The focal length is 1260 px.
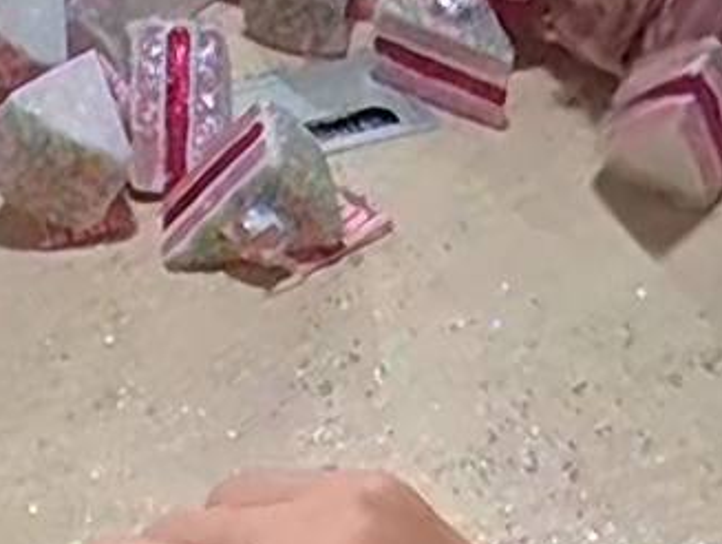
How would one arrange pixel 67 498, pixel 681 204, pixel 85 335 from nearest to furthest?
pixel 67 498
pixel 85 335
pixel 681 204

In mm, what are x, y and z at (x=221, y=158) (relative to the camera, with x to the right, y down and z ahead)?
(-68, -56, 627)

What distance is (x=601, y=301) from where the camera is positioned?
0.607m

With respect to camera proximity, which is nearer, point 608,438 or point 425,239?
point 608,438

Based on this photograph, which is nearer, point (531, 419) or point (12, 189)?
point (531, 419)

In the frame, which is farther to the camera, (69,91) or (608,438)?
(69,91)

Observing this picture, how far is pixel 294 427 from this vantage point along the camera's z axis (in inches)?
21.62

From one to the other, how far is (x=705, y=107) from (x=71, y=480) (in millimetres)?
337

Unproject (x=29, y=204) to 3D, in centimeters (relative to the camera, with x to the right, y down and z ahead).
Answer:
(-16.1, -3.2, 61.8)

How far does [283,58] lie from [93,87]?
15.6 cm

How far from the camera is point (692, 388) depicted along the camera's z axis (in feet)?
1.862

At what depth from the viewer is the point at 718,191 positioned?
2.115ft

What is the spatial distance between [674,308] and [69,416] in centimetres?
28.6

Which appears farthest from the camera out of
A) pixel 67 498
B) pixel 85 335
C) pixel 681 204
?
pixel 681 204

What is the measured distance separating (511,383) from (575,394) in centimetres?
2.9

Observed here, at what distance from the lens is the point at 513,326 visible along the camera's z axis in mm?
596

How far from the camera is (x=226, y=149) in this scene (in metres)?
0.627

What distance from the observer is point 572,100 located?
733 mm

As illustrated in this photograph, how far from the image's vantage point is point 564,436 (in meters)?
0.548

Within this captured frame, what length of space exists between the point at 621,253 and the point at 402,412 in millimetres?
154

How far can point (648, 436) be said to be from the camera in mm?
547

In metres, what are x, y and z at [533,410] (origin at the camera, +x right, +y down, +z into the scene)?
(0.077, 0.062, 0.559)

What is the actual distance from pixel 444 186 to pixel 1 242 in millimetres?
231
